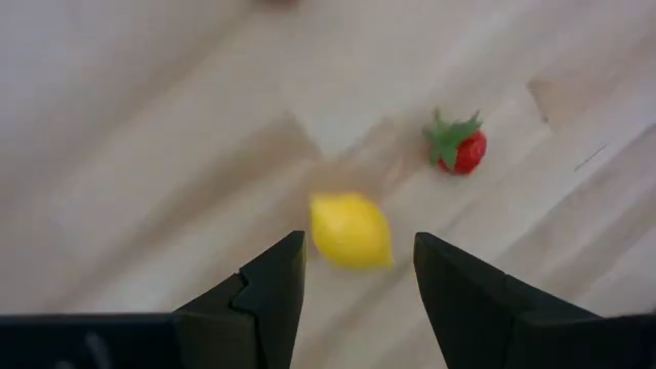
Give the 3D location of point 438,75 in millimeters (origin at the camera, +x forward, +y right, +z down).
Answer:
(238, 77, -81)

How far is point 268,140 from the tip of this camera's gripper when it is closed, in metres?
0.131

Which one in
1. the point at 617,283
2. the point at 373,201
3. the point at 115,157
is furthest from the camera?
the point at 617,283

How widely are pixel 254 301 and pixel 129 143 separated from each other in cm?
18.4

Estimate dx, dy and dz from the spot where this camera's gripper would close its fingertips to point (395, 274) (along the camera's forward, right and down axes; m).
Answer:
(0.141, 0.039, 0.046)

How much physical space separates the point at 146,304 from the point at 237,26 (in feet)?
0.617

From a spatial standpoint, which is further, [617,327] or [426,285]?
[426,285]

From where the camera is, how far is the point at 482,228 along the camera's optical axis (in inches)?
10.29

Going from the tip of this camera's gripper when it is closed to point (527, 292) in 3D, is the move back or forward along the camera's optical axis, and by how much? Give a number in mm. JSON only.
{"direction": "back", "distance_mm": 44}

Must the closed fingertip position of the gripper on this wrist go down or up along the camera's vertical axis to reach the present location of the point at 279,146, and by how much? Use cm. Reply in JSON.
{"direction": "up", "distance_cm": 4.7}

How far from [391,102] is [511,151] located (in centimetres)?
10.7

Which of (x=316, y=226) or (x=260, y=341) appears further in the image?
(x=316, y=226)

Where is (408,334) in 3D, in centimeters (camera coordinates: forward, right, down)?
(25.9, 6.1, 11.5)

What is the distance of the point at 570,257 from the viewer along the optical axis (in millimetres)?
284

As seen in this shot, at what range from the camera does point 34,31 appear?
18.5 centimetres

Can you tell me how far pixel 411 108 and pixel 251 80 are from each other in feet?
0.366

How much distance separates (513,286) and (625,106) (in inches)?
12.13

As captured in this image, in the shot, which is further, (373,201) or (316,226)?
(373,201)

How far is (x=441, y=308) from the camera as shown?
8.6 cm

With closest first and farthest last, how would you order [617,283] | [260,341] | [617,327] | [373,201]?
[617,327] → [260,341] → [373,201] → [617,283]

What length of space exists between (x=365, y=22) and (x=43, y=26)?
19.0cm

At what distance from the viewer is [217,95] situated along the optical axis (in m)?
0.209

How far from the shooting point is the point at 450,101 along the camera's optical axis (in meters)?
0.242

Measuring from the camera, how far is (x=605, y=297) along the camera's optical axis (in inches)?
11.70

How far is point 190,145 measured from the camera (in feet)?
0.686

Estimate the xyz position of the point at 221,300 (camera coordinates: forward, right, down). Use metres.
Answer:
(0.062, -0.021, 0.021)

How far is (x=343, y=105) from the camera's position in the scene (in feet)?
0.742
